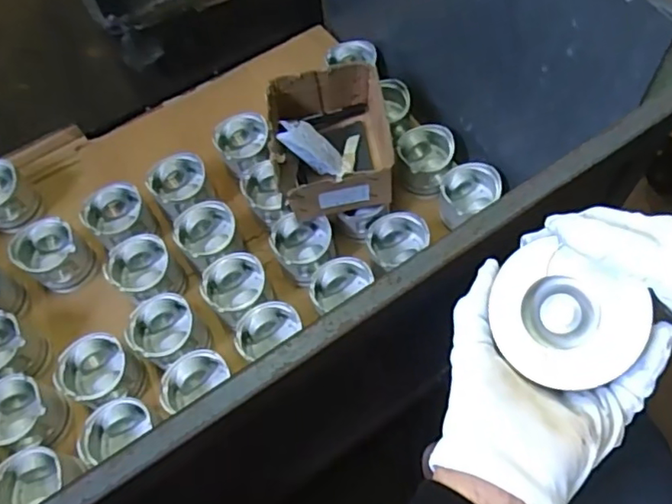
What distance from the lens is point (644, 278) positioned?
0.315 meters

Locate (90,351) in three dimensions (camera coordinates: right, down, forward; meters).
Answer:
(-0.344, 0.140, 0.845)

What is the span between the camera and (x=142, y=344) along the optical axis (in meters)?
0.862

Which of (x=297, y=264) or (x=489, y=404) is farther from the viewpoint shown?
(x=297, y=264)

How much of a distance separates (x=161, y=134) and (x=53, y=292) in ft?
1.155

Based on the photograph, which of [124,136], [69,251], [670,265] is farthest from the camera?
[124,136]

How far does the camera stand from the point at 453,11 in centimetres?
80.8

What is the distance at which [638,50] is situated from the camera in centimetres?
55.5

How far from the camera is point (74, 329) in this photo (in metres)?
0.930

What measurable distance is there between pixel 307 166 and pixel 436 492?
657mm

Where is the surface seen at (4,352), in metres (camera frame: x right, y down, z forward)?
(-0.473, 0.144, 0.871)

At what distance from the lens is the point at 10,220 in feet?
3.316

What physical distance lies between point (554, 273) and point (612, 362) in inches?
2.41

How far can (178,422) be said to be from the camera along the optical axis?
0.382 metres

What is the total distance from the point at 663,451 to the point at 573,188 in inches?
10.92

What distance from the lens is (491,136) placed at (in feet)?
2.853

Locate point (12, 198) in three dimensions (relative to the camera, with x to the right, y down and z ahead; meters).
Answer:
(-0.530, -0.087, 0.997)

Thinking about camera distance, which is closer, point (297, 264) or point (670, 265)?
point (670, 265)

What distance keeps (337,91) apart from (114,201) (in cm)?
40.4

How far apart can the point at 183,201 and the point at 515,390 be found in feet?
2.386

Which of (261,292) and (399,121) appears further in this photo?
(399,121)

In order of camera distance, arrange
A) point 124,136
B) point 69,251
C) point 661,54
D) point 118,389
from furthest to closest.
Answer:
point 124,136 > point 69,251 > point 118,389 > point 661,54

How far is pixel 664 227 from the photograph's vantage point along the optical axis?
0.333 metres
